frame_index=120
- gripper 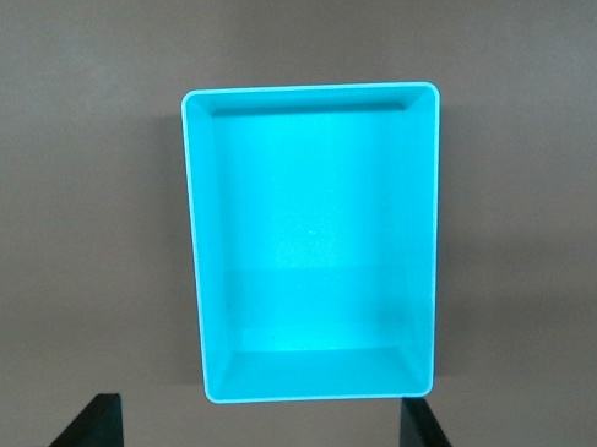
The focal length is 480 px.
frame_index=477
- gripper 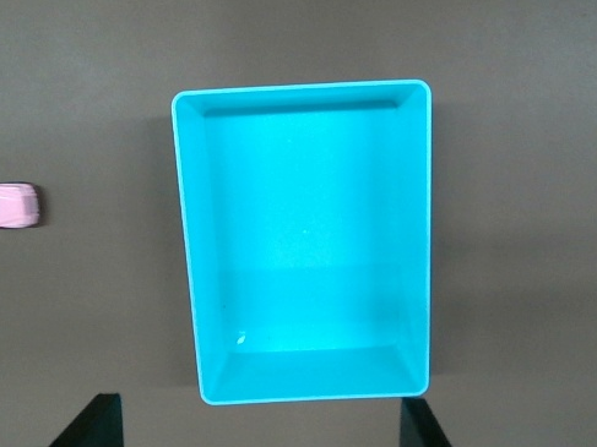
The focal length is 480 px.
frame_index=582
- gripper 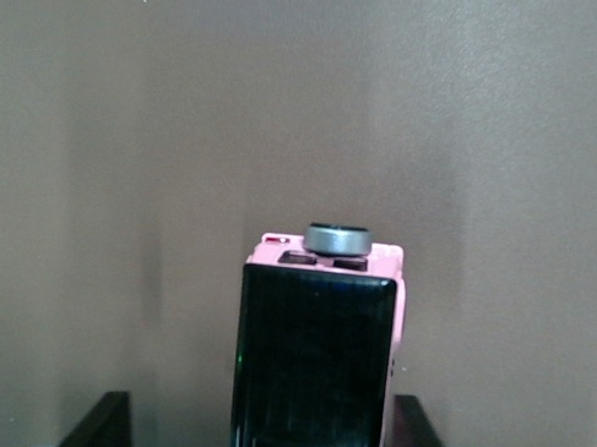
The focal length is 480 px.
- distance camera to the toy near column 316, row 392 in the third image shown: 11.7 cm.
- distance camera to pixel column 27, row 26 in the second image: 52.6 cm.
